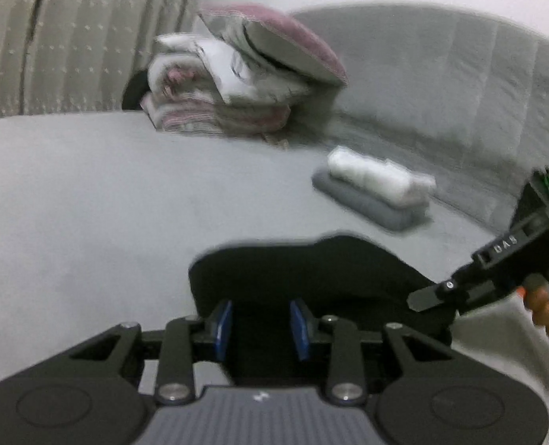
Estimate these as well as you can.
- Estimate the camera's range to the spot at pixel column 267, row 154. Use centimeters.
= 77.6
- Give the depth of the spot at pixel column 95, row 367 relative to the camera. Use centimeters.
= 6.0
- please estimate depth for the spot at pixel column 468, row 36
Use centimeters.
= 60.2
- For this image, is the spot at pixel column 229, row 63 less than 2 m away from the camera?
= Yes.
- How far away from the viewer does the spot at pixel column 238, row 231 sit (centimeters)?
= 33.4
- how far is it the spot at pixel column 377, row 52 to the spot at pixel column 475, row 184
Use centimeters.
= 54.3
